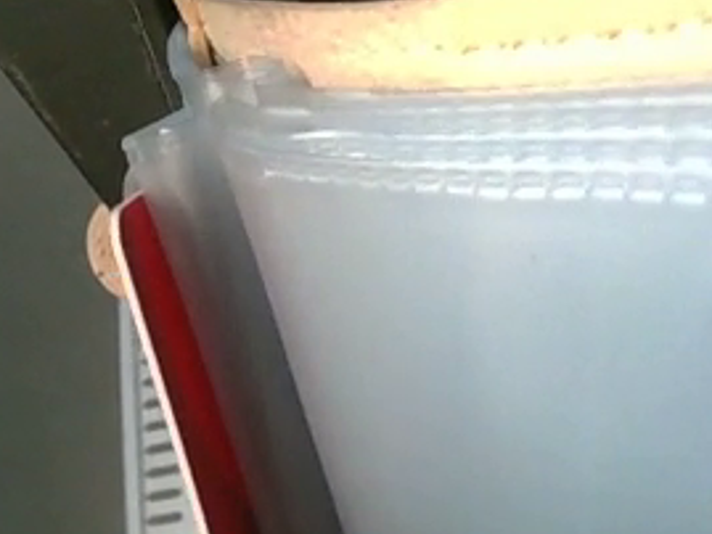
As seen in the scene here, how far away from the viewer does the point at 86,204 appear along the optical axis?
21.25 inches

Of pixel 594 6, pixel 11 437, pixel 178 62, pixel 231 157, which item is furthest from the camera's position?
pixel 11 437

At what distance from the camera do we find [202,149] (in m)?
0.085

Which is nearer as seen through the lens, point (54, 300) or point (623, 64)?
point (623, 64)

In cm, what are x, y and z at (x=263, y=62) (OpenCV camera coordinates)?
(-0.8, -1.7, 8.7)

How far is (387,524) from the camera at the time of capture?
0.084 meters

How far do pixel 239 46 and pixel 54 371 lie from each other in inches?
17.66

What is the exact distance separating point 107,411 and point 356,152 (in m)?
0.444

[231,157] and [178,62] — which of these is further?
[178,62]

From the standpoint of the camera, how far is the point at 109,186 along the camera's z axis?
0.119 metres

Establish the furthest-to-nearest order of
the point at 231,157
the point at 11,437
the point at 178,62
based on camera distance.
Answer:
the point at 11,437 → the point at 178,62 → the point at 231,157

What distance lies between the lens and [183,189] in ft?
0.285

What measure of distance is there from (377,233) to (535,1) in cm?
1.9

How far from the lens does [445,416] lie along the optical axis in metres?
0.075

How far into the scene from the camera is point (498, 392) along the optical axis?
0.071 meters

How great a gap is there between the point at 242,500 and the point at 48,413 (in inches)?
17.36

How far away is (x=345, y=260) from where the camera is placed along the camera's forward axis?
7.5cm

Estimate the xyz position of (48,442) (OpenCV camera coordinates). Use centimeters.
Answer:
(-15.1, 8.7, 49.8)

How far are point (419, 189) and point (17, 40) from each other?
6.4cm

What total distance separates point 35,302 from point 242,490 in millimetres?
468

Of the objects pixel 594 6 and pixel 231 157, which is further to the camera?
pixel 231 157

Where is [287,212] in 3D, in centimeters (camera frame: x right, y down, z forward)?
(-0.5, -0.4, 7.7)

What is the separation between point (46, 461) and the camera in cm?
49.5
